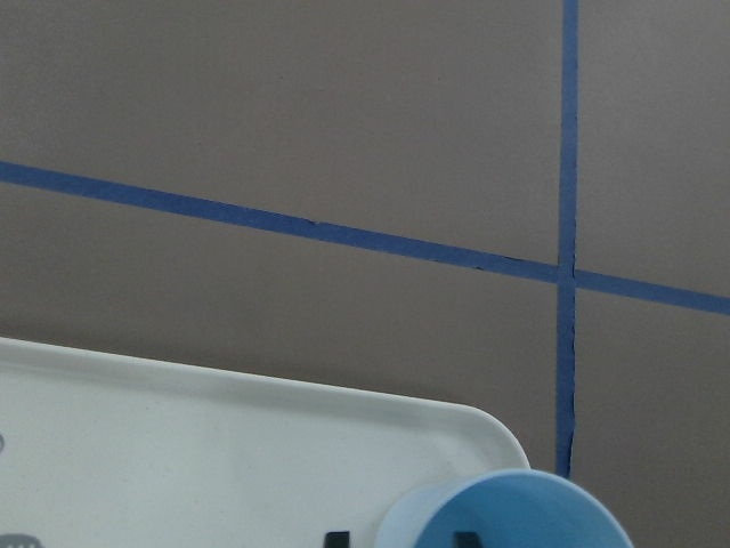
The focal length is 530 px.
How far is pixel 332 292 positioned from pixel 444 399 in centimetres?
7.1

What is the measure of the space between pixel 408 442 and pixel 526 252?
0.11 m

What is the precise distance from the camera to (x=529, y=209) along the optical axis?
0.925 ft

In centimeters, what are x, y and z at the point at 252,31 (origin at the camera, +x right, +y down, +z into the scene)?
(-6.1, -13.3, 28.6)

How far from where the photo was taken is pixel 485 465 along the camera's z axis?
237 mm

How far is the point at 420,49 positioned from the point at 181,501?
0.848ft

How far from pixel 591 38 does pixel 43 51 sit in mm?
307

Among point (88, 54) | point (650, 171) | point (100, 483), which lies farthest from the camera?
point (650, 171)

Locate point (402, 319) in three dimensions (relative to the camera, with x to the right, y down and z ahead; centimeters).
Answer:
(1.7, 2.0, 25.3)

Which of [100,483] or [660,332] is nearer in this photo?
[100,483]

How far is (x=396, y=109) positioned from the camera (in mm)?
287

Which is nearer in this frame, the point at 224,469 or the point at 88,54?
the point at 224,469

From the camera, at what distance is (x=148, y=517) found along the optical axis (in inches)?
8.28

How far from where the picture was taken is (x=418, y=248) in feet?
0.87

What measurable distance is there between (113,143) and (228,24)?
0.299ft

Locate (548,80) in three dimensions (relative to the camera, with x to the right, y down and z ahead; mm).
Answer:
(107, -115, 310)

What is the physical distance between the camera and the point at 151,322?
0.23 meters

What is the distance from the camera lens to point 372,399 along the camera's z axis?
233 mm

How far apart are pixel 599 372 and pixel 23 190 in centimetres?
28.5

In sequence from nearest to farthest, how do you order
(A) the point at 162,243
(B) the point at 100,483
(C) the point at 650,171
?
(B) the point at 100,483 → (A) the point at 162,243 → (C) the point at 650,171

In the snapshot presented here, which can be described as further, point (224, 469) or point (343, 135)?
point (343, 135)

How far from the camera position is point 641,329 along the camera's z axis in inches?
10.72

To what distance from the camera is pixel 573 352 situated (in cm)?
26.3
